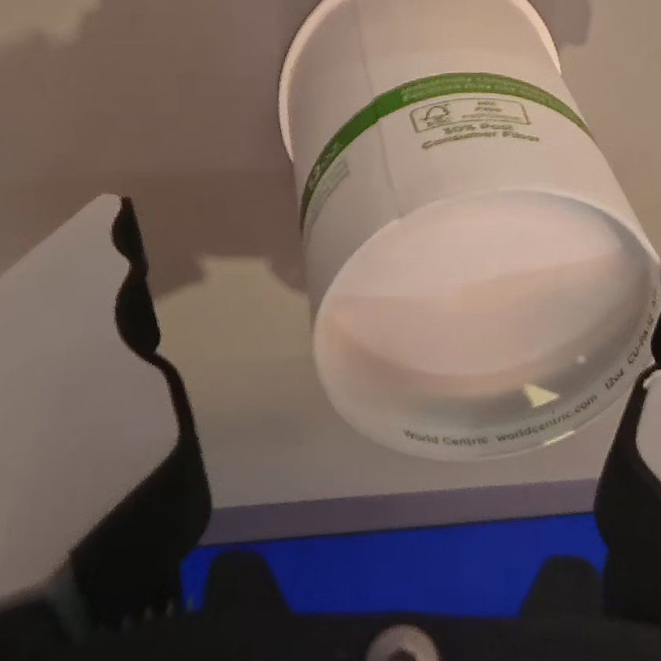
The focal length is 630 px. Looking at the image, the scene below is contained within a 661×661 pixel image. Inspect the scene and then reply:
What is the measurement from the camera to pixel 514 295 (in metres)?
0.107

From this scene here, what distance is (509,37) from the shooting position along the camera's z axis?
0.133 m

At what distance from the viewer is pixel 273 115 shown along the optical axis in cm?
19.5

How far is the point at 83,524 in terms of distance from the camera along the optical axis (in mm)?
70

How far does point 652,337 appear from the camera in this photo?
0.101m
